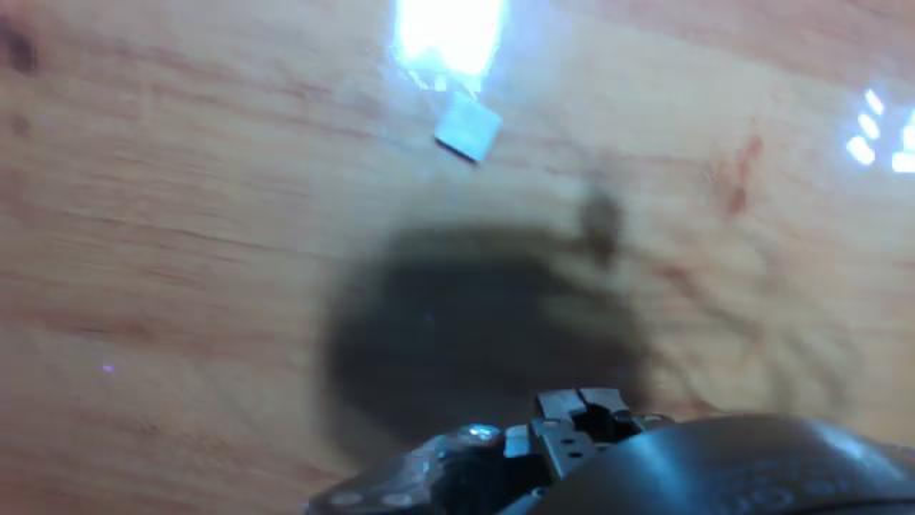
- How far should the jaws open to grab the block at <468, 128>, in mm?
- 34 mm.
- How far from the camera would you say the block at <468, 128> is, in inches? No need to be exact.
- 15 in.
